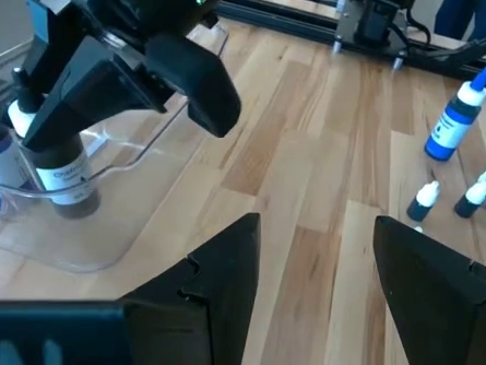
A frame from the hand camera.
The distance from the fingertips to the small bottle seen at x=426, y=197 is 263 millimeters.
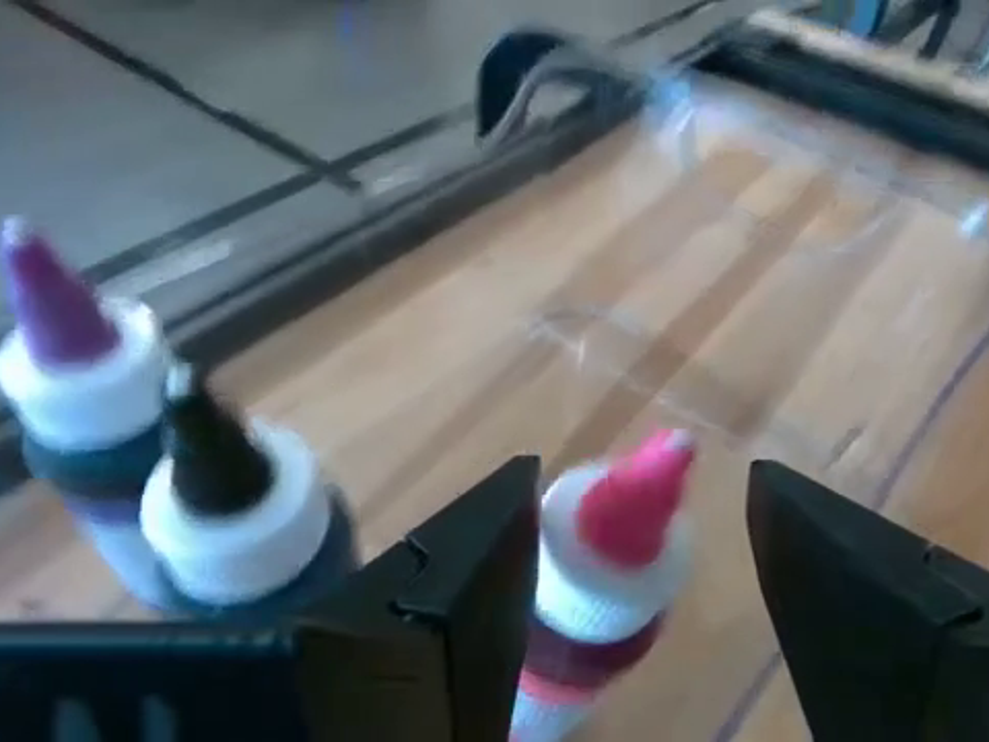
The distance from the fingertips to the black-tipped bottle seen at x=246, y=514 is 68 millimeters.
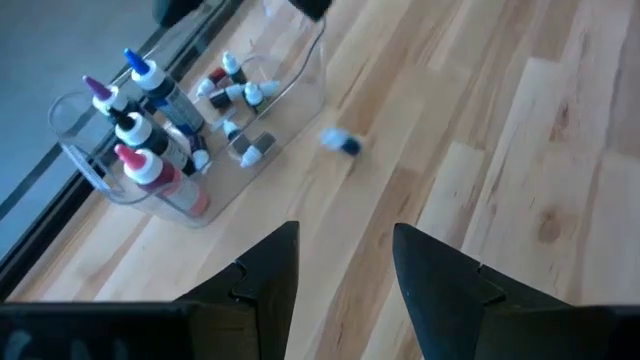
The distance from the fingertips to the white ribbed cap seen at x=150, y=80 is 303 millimeters.
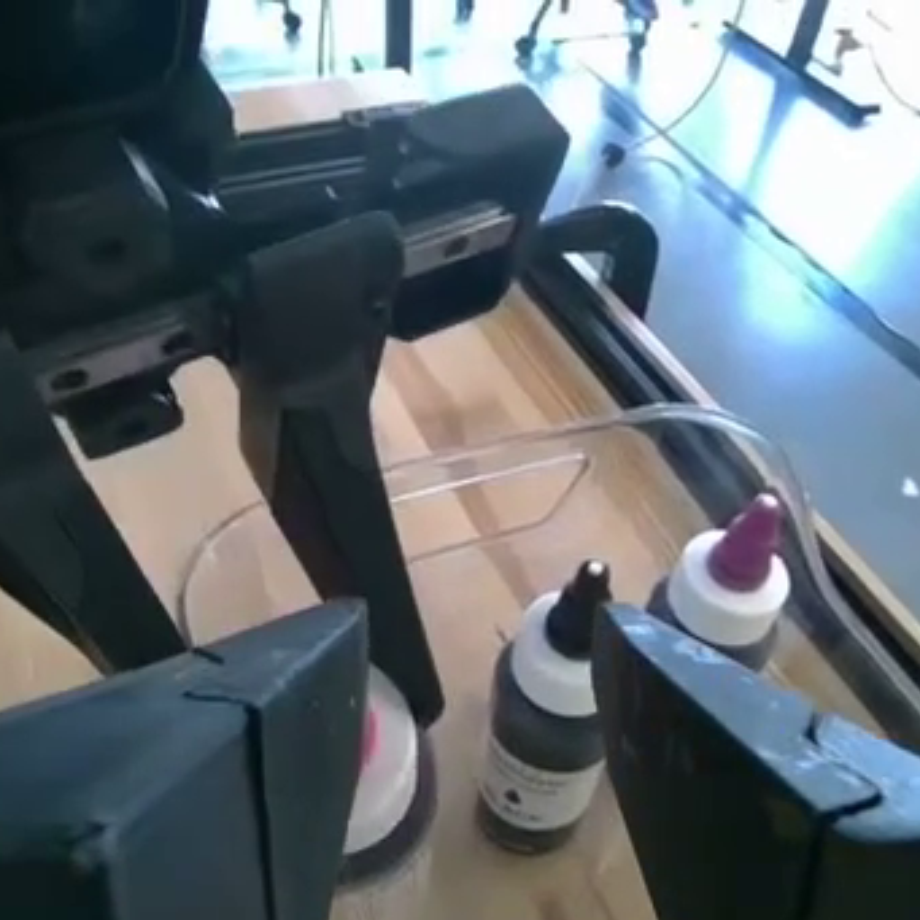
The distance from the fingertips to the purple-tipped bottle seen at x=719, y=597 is 130 millimeters.
